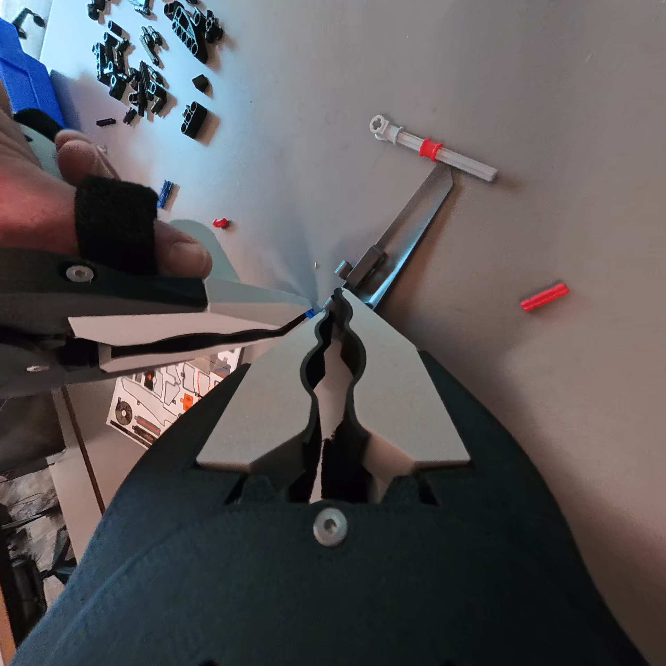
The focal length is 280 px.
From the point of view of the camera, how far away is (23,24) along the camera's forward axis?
6.800 ft

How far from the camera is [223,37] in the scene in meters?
0.19

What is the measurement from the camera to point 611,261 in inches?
4.00

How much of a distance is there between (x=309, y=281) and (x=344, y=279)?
0.03 meters

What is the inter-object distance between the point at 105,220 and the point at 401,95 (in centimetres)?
13.9

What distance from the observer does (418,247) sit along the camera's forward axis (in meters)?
0.14

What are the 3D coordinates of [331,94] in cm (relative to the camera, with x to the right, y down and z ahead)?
(-0.1, -13.0, 15.2)

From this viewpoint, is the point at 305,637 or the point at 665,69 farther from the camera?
the point at 665,69

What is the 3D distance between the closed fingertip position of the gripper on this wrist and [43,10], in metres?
3.58

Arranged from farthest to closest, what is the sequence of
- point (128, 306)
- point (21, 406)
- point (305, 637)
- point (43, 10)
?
point (43, 10) > point (21, 406) > point (128, 306) > point (305, 637)

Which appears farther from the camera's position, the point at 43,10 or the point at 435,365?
the point at 43,10

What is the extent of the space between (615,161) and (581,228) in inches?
0.92

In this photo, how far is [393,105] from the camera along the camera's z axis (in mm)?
136

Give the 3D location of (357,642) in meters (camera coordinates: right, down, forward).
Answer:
(0.003, 0.042, 0.038)

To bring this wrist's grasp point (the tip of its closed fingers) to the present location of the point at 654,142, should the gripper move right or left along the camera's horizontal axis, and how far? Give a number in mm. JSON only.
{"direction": "right", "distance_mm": 108}

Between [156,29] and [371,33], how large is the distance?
0.20 m

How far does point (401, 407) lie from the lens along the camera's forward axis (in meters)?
0.08

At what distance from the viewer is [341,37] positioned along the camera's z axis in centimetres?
14.6

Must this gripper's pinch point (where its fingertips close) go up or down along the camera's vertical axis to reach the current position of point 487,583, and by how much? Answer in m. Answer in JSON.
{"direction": "down", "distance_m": 0.054}

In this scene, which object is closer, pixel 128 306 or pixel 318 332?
pixel 128 306

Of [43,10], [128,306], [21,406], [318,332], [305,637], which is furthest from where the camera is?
[43,10]

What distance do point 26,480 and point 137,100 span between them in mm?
4760

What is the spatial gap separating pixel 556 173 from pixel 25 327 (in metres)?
0.19

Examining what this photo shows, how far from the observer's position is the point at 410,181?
135mm

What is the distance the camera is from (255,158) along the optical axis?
0.18 meters

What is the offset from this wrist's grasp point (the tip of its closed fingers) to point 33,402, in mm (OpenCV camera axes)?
(-433, 117, 253)

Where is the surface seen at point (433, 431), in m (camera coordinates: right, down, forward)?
(0.025, 0.025, 0.070)
